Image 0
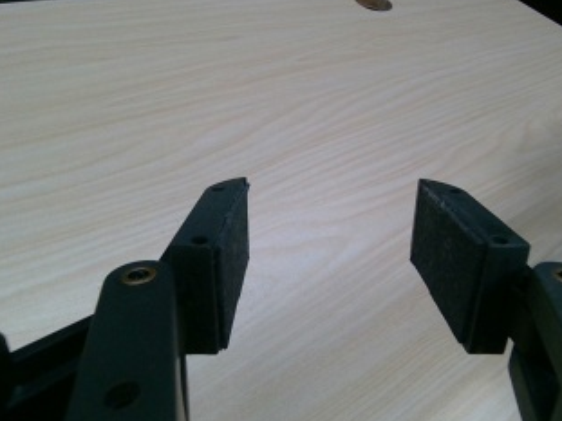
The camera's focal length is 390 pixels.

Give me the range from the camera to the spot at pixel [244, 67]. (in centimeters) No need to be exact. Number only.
36

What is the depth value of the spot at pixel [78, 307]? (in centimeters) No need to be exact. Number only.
21

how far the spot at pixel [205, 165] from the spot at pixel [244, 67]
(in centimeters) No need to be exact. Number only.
13

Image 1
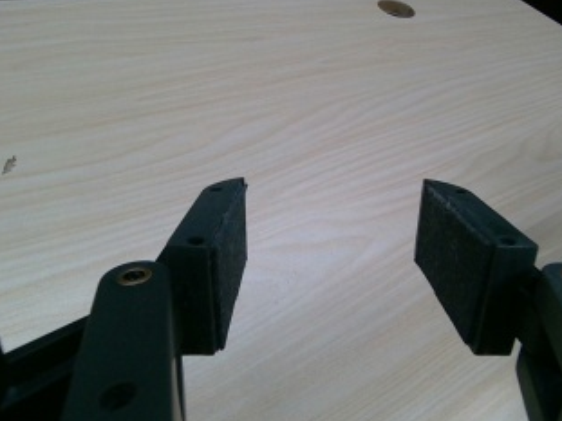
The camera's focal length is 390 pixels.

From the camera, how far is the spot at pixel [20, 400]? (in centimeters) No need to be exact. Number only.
6

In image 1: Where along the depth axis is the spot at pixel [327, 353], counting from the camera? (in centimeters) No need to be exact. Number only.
21

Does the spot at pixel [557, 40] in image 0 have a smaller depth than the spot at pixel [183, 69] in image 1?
no

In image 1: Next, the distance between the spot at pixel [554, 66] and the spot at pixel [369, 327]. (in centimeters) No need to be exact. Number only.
44

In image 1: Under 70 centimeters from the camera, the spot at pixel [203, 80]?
yes

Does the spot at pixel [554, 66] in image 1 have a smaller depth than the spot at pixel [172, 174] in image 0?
no

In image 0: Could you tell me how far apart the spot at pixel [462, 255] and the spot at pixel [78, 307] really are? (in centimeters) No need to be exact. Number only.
20

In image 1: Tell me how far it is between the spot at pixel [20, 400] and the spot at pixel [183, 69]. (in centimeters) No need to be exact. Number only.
32

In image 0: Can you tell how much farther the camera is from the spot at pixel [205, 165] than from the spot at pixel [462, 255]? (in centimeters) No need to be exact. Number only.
20

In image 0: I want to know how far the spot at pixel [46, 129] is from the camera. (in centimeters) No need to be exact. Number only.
29

